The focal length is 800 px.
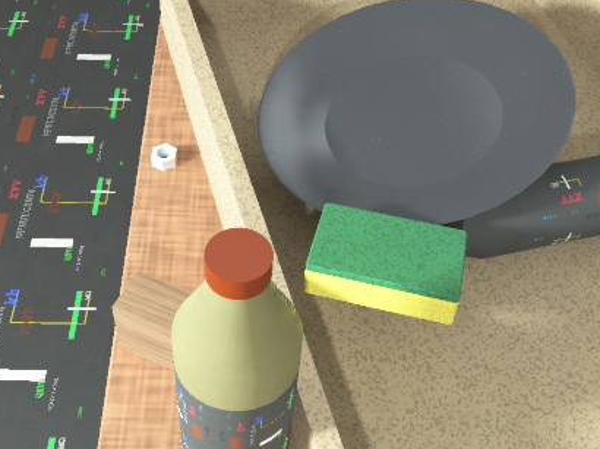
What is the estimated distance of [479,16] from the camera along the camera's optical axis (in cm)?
65.8

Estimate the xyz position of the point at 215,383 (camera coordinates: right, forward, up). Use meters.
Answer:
(-0.039, 0.370, -0.073)

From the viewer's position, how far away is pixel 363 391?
1.738 feet

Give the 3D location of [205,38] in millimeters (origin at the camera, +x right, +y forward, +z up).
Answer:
(-91, 763, 179)

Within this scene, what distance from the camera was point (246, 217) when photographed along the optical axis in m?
0.53

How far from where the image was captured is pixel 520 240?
57.8 cm

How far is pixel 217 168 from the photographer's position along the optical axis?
1.940 feet

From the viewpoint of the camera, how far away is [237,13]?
30.71 inches

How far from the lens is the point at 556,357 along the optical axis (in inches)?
21.94

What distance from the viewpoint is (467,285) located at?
59.2 cm

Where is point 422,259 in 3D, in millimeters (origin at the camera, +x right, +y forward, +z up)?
(77, 509, -22)

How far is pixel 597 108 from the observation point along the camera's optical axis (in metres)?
0.73
